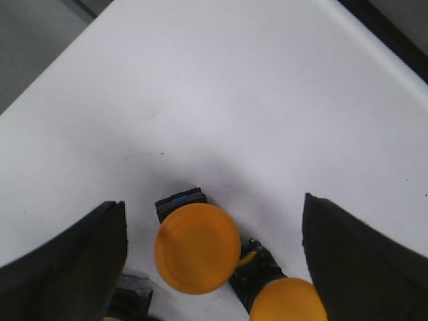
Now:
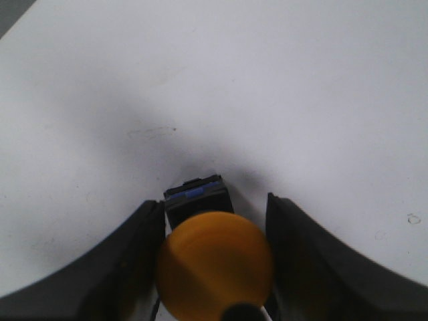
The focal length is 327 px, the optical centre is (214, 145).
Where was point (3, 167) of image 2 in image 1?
[24, 188]
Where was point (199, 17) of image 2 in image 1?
[180, 67]
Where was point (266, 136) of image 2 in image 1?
[237, 157]
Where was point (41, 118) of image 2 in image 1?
[56, 148]
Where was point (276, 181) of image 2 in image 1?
[247, 193]
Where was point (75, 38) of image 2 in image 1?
[84, 85]
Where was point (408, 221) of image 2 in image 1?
hidden
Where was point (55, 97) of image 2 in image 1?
[67, 131]
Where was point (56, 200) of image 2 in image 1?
[66, 214]
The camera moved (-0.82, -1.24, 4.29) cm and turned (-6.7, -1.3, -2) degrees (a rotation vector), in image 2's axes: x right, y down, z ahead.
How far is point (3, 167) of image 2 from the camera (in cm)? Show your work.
Match in image 1: (24, 188)
Lens distortion: small
With the camera's turn undone = (24, 188) rotated by (6.7, 1.3, 2) degrees = (34, 143)
Parallax in x = 34 - 3 = 31 px
Pixels from centre = 34 - 214 = -180 px
Depth = (focal length × move right - pixels from centre × move ahead) / parallax = (327 × (-0.82) - (-180) × 4.29) / 31 = (-268.14 - (-772.2)) / 31 = 504.06 / 31 = 16.3 cm
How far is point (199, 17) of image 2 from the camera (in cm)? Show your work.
Match in image 1: (180, 67)
Lens distortion: small
With the camera's turn undone = (180, 67) rotated by (6.7, 1.3, 2) degrees = (190, 24)
Parallax in x = 190 - 199 = -9 px, too small to triangulate
Depth by eye ≈ 17.1 cm
